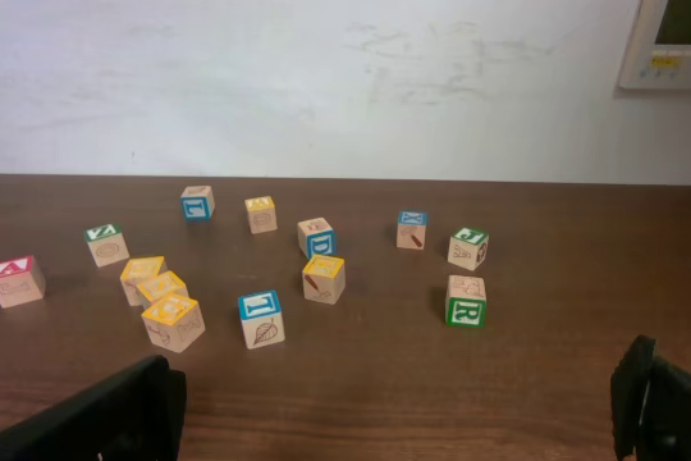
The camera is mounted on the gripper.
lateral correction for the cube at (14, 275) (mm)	left by 316
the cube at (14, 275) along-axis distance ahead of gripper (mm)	234
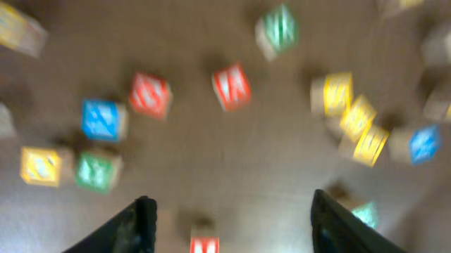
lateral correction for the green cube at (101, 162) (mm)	left by 121
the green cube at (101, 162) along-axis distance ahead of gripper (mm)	114
